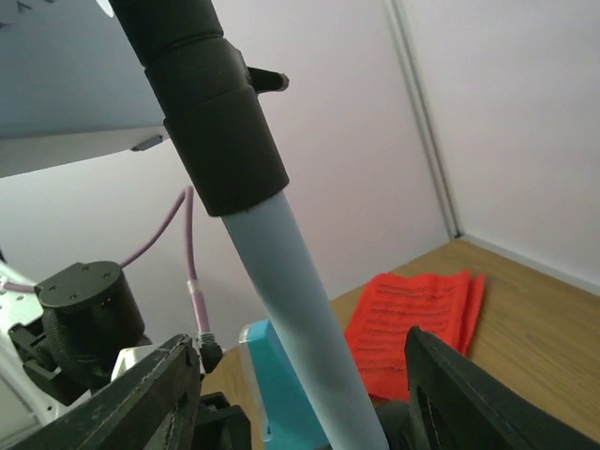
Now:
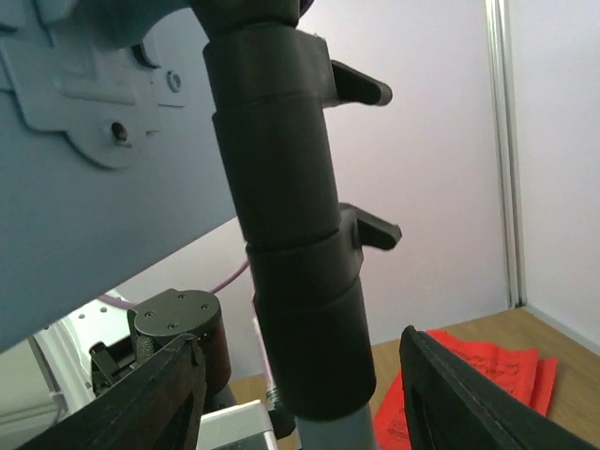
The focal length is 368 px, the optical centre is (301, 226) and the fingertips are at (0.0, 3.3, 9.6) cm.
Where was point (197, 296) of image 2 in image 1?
[101, 267]
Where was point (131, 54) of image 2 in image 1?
out of view
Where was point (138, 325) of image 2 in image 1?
[42, 299]
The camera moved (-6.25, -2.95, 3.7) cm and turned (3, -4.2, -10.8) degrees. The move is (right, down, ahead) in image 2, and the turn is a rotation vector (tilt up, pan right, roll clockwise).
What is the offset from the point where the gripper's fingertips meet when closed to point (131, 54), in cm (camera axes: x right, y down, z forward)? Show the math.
Match in image 1: out of view, so can't triangulate
Depth by eye ~ 9.1 cm
Right of the camera = (x - centre x) * depth / focal length = (131 - 301) * 9.1 / 368 = -4.2 cm
Down from the camera = (y - centre y) * depth / focal length = (54 - 226) * 9.1 / 368 = -4.3 cm
From the fingertips = (right, down, depth) - fingertips = (-4.2, -4.3, 9.1) - (0.0, 3.3, 9.6) = (-4.2, -7.6, -0.5) cm
Is that point where the fingertips would close? no
